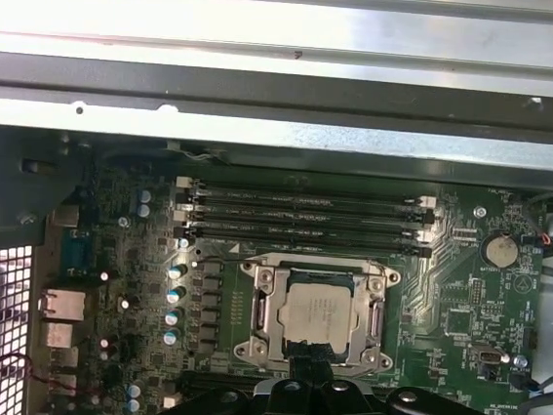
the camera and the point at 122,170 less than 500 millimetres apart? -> yes
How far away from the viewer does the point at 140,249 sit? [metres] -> 0.255 metres.
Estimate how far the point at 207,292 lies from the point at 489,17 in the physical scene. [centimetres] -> Estimated: 27.5 centimetres.
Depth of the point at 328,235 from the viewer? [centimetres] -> Maybe 25.0 centimetres.
